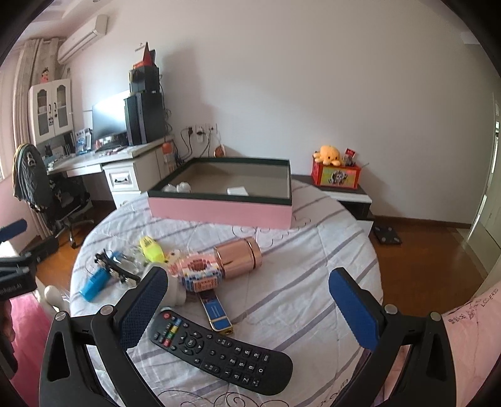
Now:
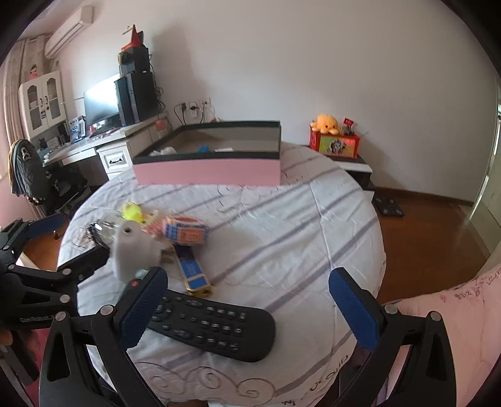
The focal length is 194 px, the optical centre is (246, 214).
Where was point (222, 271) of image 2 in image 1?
[242, 312]
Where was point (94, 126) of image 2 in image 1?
[100, 141]
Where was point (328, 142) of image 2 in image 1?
[330, 173]
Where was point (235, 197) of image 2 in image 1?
hidden
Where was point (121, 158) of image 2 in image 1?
[127, 178]
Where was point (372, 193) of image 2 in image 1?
[371, 223]
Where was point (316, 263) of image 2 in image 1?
[324, 304]
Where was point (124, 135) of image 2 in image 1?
[131, 156]
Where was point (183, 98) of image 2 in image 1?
[190, 122]
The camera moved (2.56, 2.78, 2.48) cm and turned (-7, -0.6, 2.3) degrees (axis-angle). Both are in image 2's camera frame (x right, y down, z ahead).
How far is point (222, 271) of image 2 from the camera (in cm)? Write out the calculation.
Match in image 1: (242, 312)
Lens distortion: too large to triangulate
Depth by eye: about 18.3 cm
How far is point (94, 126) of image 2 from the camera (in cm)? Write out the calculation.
Match in image 1: (100, 141)
Lens distortion: too large to triangulate
Depth by eye: about 131.2 cm
